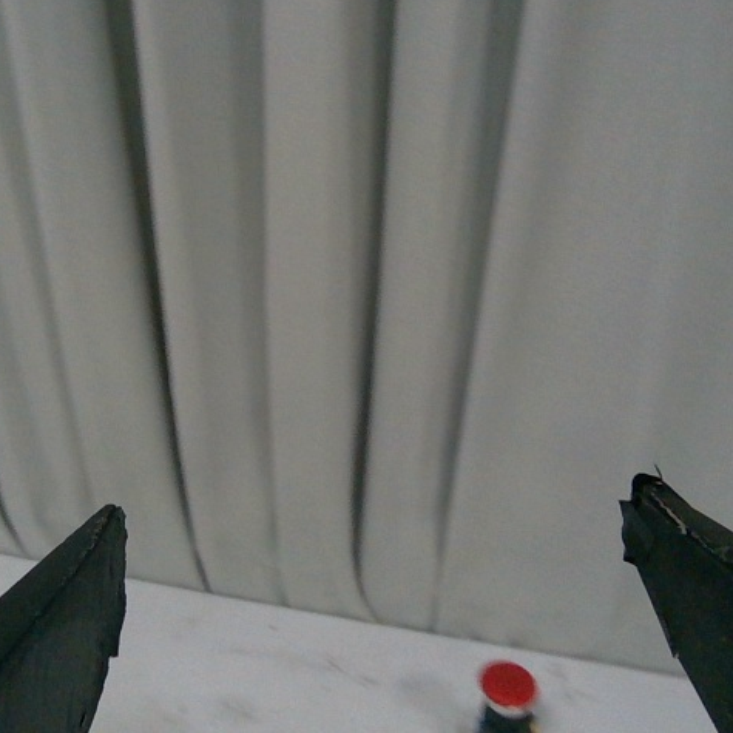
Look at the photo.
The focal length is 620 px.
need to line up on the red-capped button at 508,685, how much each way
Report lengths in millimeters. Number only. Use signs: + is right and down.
+136, +333
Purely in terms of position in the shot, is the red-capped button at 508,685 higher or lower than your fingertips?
lower
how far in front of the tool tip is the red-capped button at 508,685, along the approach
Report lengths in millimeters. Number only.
182
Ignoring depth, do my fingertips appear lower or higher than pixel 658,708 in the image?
higher
